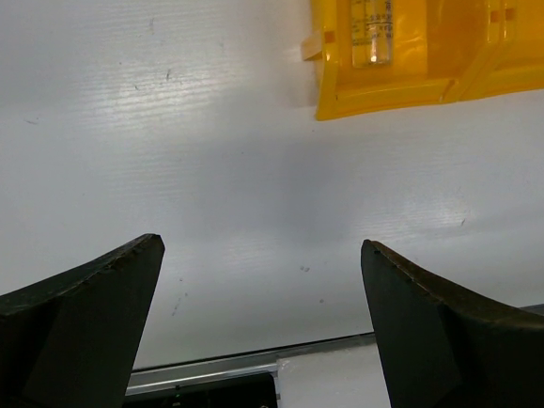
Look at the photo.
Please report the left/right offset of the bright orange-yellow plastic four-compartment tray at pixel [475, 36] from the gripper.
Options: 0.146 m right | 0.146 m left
0.146 m right

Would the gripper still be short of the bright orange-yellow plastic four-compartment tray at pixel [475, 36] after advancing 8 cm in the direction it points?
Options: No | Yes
Yes

